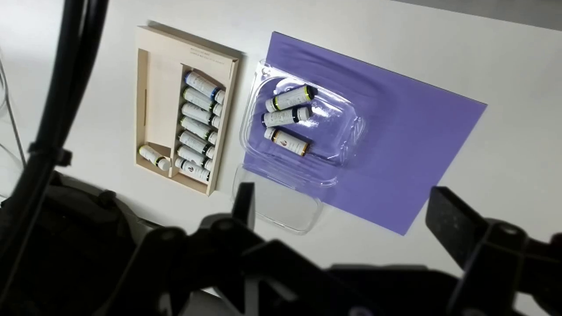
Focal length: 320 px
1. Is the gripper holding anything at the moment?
No, there is nothing between its black fingers.
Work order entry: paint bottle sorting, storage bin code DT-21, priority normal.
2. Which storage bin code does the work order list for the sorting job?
DT-21
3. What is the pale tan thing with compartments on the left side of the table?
A wooden box
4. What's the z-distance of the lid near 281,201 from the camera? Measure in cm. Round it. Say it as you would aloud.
sixty-four centimetres
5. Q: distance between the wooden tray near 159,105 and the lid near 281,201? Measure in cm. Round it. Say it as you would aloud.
thirty centimetres
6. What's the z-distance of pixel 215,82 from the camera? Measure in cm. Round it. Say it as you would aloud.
fifty-five centimetres
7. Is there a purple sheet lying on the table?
Yes, a purple sheet is lying on the white table.
